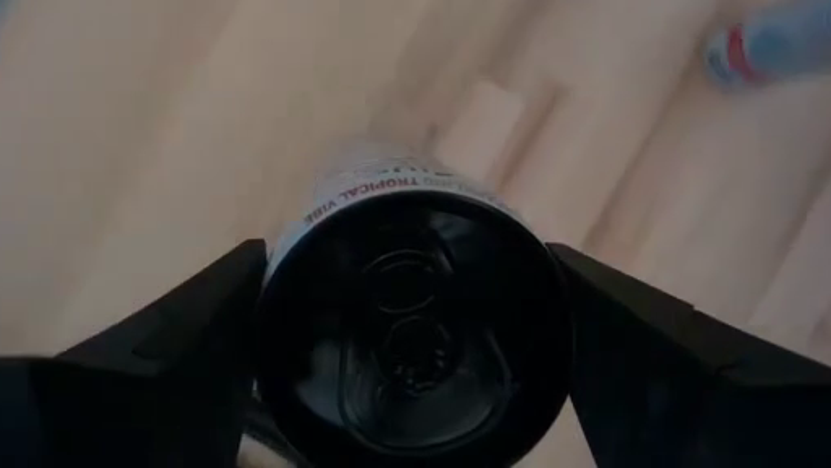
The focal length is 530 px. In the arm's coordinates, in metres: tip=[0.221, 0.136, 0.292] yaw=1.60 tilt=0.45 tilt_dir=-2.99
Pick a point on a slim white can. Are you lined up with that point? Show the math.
Slim white can: pixel (404, 322)
Spot straight below the gripper: (417, 272)
Error right in the image ≈ -0.003 m
Error up in the image ≈ -0.008 m
Image right, in the arm's axes = (cos(yaw), sin(yaw)) = (cos(1.60), sin(1.60)) = (-0.029, 1.000)
Image up, in the arm's axes = (-sin(yaw), cos(yaw)) = (-1.000, -0.029)
Move = error right · image right + error up · image up = -0.003 · (-0.029, 1.000) + (-0.008) · (-1.000, -0.029) = (0.008, -0.003) m
New position = tip + move = (0.221, 0.136) + (0.008, -0.003) = (0.229, 0.133) m
Length of the move = √(0.008² + (-0.003)²) = 0.009 m
Lined up (within 0.02 m)? 0.009 < 0.02, so yes
